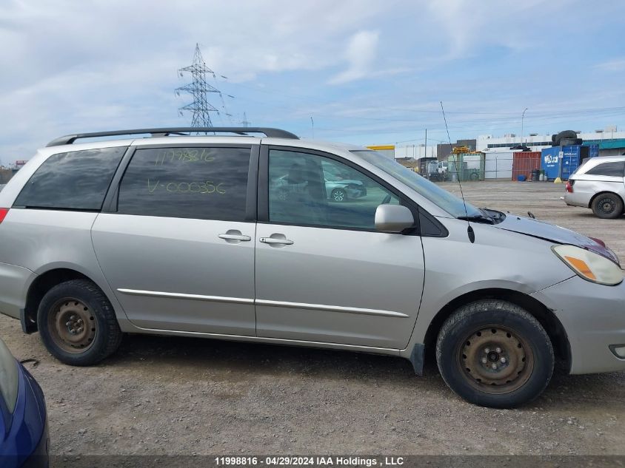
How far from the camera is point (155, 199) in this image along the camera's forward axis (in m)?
3.73

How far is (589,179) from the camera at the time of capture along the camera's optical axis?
1251 centimetres

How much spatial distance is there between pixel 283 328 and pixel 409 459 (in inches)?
48.1

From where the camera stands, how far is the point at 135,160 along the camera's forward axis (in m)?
3.87

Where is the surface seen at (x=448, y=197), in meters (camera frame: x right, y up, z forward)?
(1.06, 0.29, 3.87)

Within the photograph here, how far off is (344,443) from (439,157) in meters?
66.1

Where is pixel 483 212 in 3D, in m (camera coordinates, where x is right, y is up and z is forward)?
(1.32, 0.17, 3.86)

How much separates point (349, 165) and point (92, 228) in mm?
1978

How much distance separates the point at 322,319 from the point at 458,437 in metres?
1.10

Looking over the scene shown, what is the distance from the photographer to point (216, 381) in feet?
12.0

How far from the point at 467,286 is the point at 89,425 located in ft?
8.20

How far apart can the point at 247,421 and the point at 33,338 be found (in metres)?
2.64

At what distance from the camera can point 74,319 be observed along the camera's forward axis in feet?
12.8

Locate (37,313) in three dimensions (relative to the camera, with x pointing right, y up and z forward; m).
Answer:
(-2.20, -0.64, 3.98)

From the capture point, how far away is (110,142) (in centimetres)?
404

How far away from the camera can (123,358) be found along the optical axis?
4.10 m

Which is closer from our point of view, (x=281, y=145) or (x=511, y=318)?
(x=511, y=318)

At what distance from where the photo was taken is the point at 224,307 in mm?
3545

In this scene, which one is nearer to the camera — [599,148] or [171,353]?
[171,353]

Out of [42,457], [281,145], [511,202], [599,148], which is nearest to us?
[42,457]

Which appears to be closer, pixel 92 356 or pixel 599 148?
pixel 92 356

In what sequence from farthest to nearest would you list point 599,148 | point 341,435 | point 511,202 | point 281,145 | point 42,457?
point 599,148 → point 511,202 → point 281,145 → point 341,435 → point 42,457

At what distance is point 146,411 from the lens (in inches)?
128
